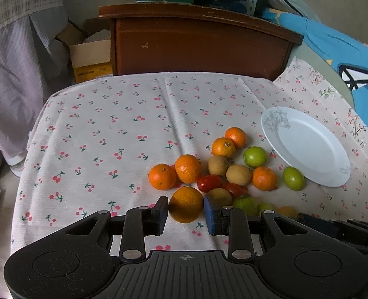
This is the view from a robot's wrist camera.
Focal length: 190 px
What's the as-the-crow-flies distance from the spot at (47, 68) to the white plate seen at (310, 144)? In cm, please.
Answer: 66.1 centimeters
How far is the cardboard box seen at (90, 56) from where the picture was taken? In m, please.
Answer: 0.443 meters
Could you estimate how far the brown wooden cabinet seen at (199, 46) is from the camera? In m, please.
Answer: 0.380 meters
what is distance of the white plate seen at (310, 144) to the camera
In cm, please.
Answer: 29.8 centimeters
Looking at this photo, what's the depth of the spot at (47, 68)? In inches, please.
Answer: 15.0 inches
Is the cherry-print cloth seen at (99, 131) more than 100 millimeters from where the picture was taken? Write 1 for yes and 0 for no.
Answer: 1
